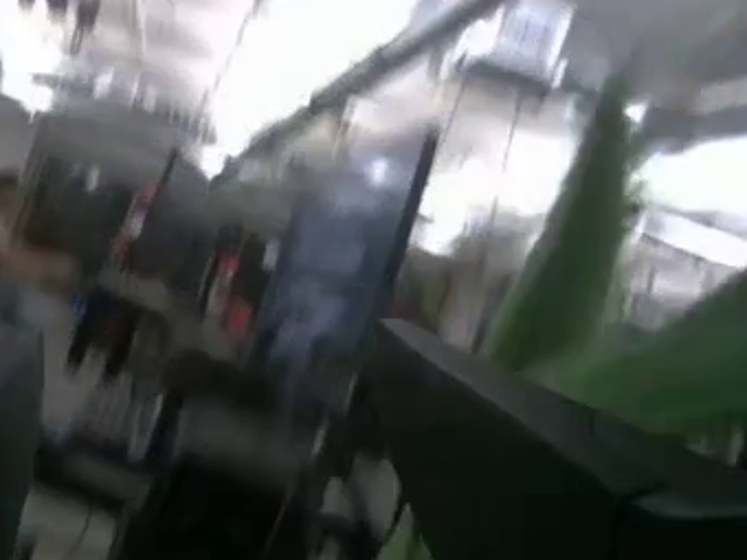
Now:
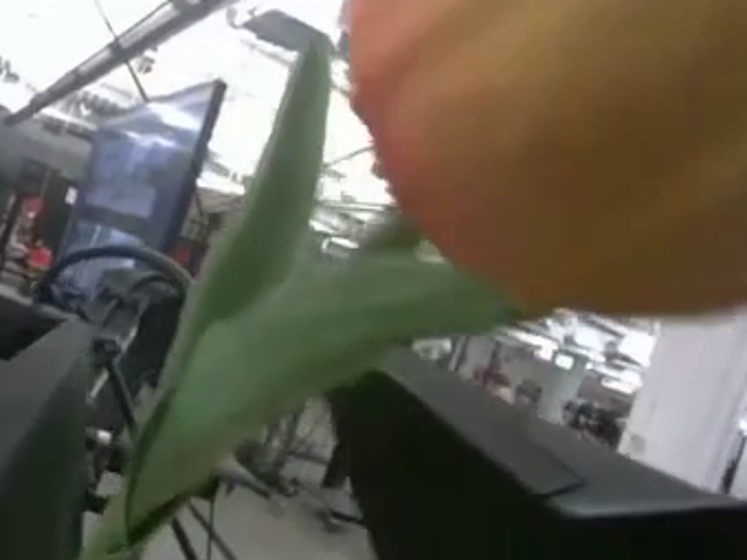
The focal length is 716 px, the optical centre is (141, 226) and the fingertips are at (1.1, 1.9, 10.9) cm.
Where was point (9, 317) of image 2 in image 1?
[222, 373]
